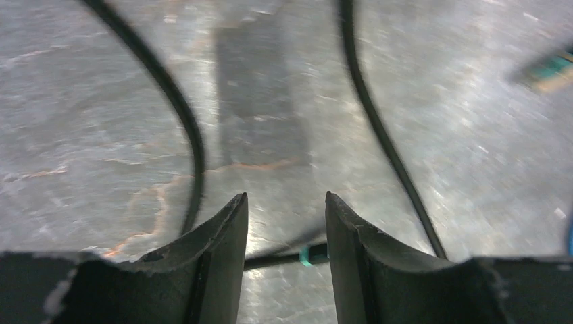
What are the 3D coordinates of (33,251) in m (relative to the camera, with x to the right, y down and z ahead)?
(-0.165, 0.057, 0.186)

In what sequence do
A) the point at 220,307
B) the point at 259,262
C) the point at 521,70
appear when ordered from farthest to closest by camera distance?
the point at 259,262 → the point at 521,70 → the point at 220,307

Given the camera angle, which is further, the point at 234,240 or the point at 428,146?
the point at 428,146

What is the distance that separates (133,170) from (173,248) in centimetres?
9.9

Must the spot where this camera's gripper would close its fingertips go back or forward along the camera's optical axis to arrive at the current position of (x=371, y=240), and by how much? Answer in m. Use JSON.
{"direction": "back", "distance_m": 0.063}

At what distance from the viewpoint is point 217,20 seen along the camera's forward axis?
0.126 metres

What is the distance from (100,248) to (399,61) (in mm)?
212

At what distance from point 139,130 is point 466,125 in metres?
0.176

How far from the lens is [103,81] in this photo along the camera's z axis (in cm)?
13.5

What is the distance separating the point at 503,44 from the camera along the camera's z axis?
5.53 inches

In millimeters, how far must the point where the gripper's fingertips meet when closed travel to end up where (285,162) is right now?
25

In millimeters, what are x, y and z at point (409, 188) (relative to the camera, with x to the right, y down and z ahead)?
(73, 16, 182)

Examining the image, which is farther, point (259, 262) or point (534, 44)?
point (259, 262)

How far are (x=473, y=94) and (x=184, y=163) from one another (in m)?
0.159

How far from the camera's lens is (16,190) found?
0.162 meters

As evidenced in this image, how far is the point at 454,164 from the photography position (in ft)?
0.577

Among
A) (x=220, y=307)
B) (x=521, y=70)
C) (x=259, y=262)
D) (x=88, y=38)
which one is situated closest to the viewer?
(x=220, y=307)

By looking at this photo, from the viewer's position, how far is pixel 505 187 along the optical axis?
0.621 ft

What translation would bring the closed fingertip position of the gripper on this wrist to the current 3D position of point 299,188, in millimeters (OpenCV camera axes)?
(7, -3, 27)

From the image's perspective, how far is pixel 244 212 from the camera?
0.128 metres

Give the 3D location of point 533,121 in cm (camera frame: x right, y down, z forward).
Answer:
(13.8, -2.4, 16.5)

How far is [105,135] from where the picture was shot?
14.9 cm

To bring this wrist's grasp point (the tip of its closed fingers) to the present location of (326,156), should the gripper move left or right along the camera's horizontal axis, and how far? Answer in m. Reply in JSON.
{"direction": "right", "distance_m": 0.022}

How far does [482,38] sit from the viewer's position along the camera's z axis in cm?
13.8

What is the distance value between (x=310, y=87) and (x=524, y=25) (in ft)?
0.343

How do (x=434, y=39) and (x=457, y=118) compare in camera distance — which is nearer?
(x=434, y=39)

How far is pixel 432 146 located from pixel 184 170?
5.60 inches
